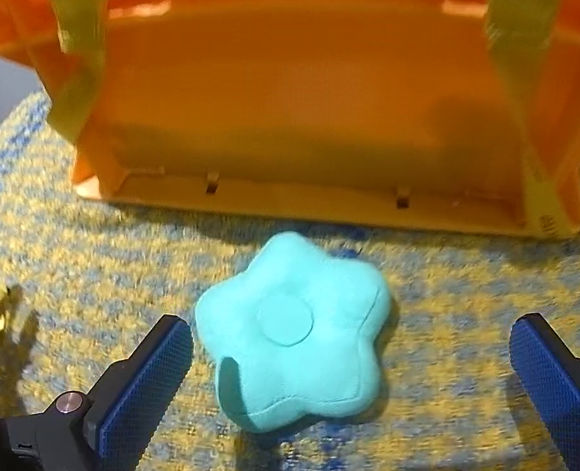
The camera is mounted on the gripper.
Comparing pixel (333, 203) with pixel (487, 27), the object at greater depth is pixel (333, 203).
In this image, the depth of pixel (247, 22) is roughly 11cm.
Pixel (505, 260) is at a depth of 17cm.
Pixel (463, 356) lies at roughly 15cm from the camera.
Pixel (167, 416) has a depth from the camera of 15cm.
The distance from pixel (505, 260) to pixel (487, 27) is 12cm.
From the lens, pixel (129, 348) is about 17cm away.
